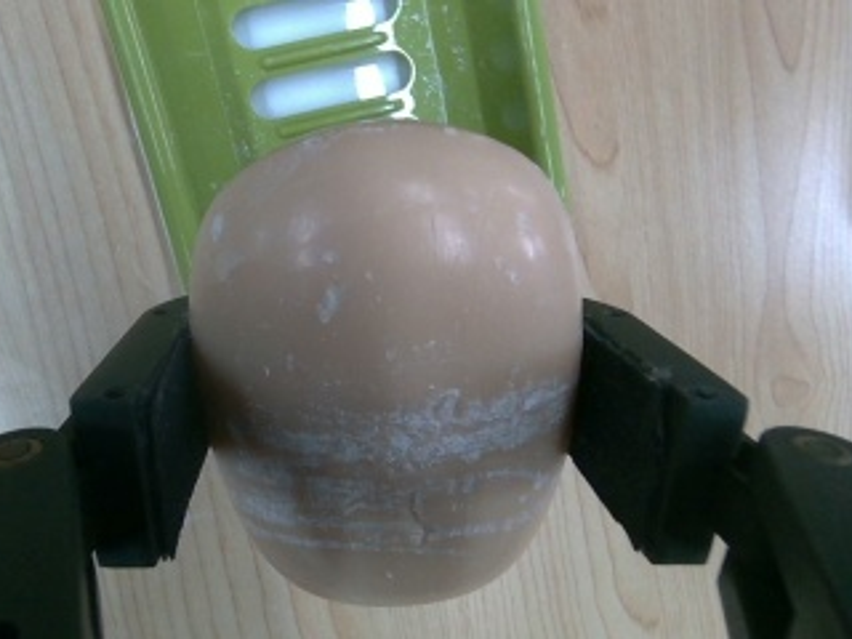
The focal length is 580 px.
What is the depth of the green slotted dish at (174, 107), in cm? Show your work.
Physical size ≈ 9.2 cm
Edge pixels: (139, 143), (547, 52)
Apparent size = √((547 − 139)² + (143 − 52)²) = 418 px
Depth = focal length × physical size ÷ apparent size = 580 × 9.2 ÷ 418 = 12.8 cm
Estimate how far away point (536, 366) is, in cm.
7.0
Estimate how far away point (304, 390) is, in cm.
6.9
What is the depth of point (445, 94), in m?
0.149
